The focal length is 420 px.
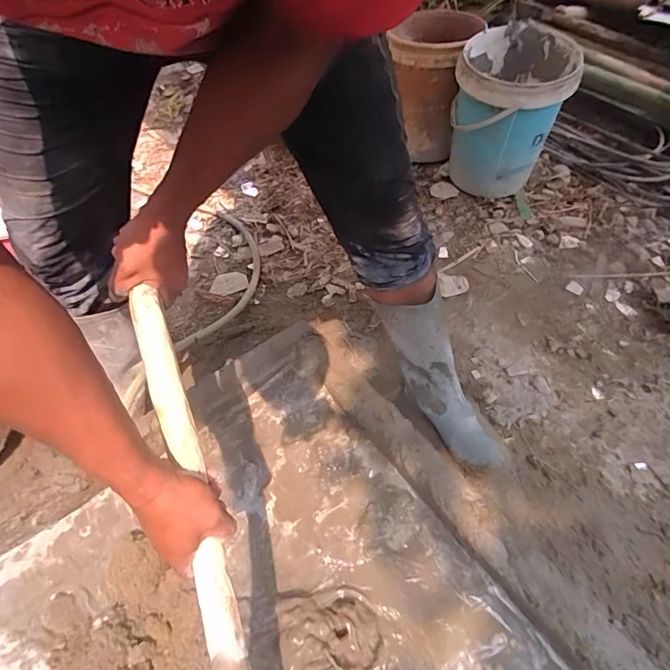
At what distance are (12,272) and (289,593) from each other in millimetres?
579

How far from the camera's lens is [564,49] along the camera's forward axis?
3.744ft

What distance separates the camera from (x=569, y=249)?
1.189 meters

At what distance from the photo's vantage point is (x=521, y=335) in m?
1.047

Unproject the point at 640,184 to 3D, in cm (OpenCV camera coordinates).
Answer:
(96.5, -47.5, 134.1)

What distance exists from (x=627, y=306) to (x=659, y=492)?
1.545ft

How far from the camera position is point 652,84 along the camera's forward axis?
1.416 meters

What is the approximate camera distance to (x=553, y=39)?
1150 mm

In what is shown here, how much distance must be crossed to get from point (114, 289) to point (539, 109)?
1.157 metres

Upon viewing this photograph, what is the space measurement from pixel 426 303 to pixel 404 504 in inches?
13.91

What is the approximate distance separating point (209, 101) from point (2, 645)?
83.5 centimetres

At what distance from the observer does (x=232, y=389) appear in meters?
0.901

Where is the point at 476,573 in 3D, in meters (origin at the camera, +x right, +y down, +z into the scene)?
(0.225, 0.379, 0.674)

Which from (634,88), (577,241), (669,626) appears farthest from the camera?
(634,88)

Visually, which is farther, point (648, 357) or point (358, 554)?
point (648, 357)

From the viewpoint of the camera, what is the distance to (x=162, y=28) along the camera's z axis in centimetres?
29.7

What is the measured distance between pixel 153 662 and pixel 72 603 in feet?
0.556

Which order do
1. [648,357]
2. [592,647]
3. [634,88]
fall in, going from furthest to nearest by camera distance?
[634,88] > [648,357] > [592,647]

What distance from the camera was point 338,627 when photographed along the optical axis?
0.608 meters

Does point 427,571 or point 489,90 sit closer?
point 427,571

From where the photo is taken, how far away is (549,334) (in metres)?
1.041

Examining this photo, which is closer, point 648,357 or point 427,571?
point 427,571

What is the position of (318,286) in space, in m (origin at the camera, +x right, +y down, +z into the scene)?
(-0.046, -0.137, 1.193)
